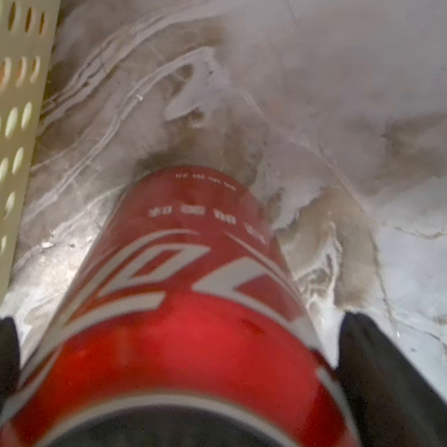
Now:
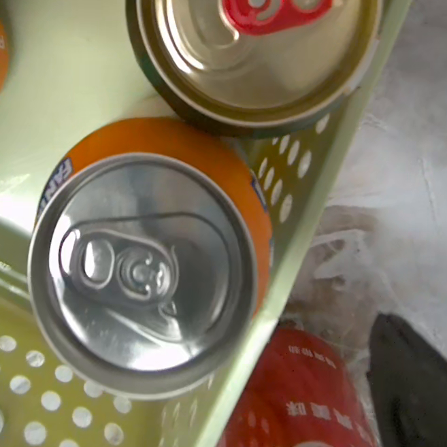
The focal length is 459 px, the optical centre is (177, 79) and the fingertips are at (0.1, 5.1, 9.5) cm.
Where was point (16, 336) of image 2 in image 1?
out of view
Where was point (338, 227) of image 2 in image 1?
[182, 50]
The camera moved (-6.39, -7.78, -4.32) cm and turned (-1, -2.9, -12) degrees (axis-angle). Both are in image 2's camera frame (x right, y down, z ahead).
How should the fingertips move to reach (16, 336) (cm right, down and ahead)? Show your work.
In image 1: out of view, so can't triangulate
Depth by eye ≈ 21.8 cm
Right of the camera ≈ -7.7 cm
Down from the camera ≈ 11.4 cm
Offset = (right, down, depth) − fingertips = (-7.7, 11.4, 21.8) − (0.1, 5.1, 9.5) = (-7.8, 6.3, 12.3) cm
If I closed now, would that point be between the fingertips? no
